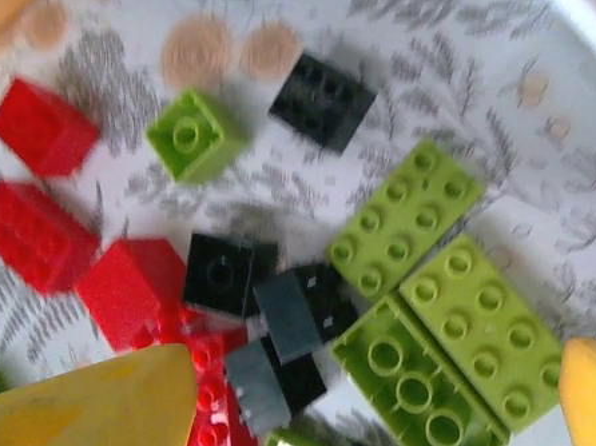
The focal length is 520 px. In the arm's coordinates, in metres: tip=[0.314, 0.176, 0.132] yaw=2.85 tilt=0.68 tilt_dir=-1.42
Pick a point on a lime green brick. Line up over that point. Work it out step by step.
Lime green brick: pixel (503, 349)
Spot straight below the gripper: (465, 312)
Gap right in the picture ≈ 0.012 m
Gap up in the picture ≈ -0.012 m
Picture right, in the arm's axes = (cos(yaw), sin(yaw)) = (cos(2.85), sin(2.85)) = (-0.958, 0.287)
Picture up, in the arm's axes = (-sin(yaw), cos(yaw)) = (-0.287, -0.958)
Move = gap right × picture right + gap up × picture up = 0.012 × (-0.958, 0.287) + (-0.012) × (-0.287, -0.958) = (-0.008, 0.015) m
Target = tip + move = (0.314, 0.176) + (-0.008, 0.015) = (0.306, 0.191) m
Distance to move = √((-0.008)² + 0.015²) = 0.017 m
Lined up to begin with (within 0.02 m)? 0.017 < 0.02, so yes
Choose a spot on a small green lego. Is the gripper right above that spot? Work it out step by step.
Small green lego: pixel (197, 139)
Spot straight below the gripper: (465, 312)
Gap right in the picture ≈ -0.111 m
Gap up in the picture ≈ 0.071 m
Picture right, in the arm's axes = (cos(yaw), sin(yaw)) = (cos(2.85), sin(2.85)) = (-0.958, 0.287)
Picture up, in the arm's axes = (-sin(yaw), cos(yaw)) = (-0.287, -0.958)
Move = gap right × picture right + gap up × picture up = -0.111 × (-0.958, 0.287) + 0.071 × (-0.287, -0.958) = (0.086, -0.100) m
Target = tip + move = (0.314, 0.176) + (0.086, -0.100) = (0.400, 0.076) m
Distance to move = √(0.086² + (-0.100)²) = 0.132 m
Lined up (within 0.02 m)? 0.132 ≥ 0.02, so no
